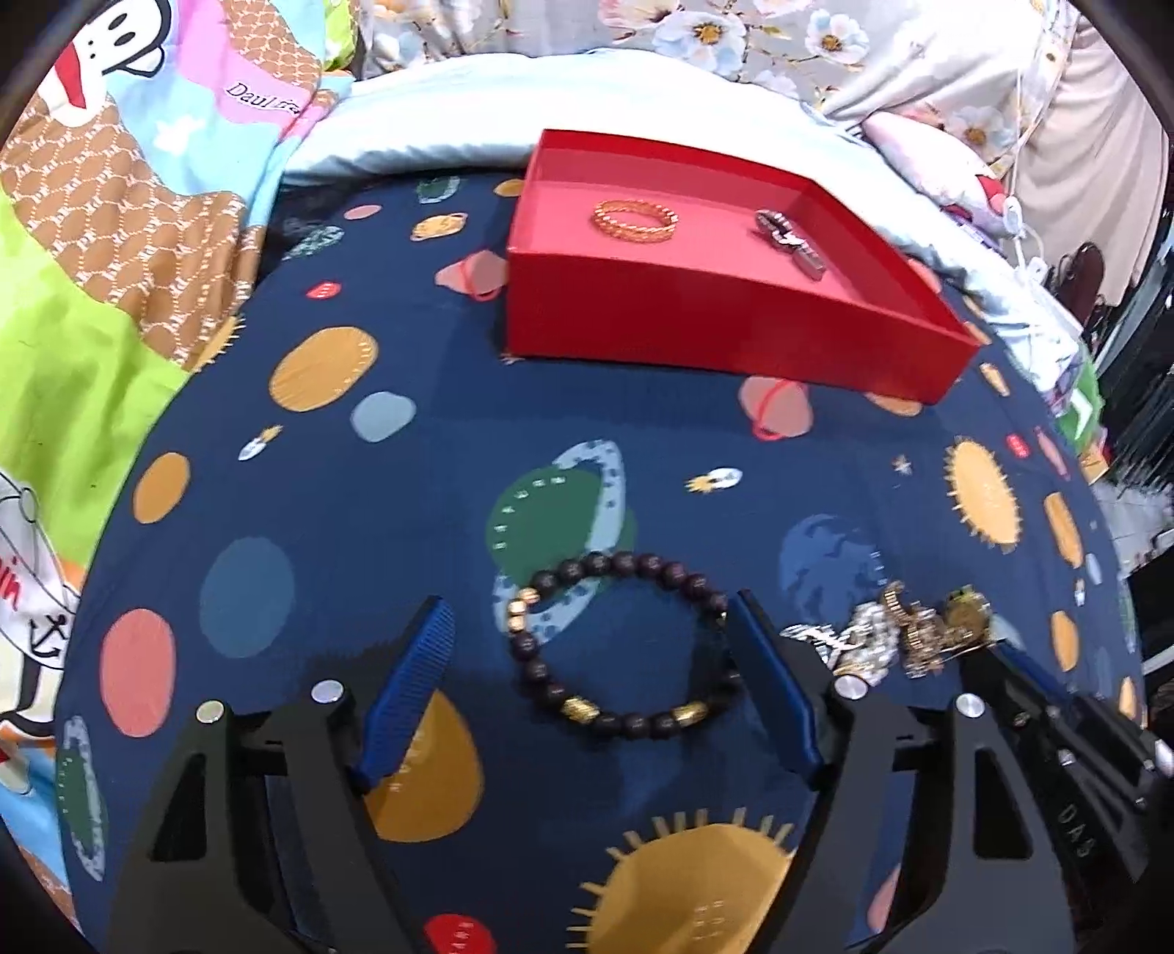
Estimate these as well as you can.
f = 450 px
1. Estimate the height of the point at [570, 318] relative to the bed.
24 millimetres
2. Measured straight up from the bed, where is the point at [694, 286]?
45 millimetres
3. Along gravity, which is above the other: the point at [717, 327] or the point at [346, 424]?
the point at [717, 327]
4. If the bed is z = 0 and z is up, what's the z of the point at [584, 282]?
41 millimetres
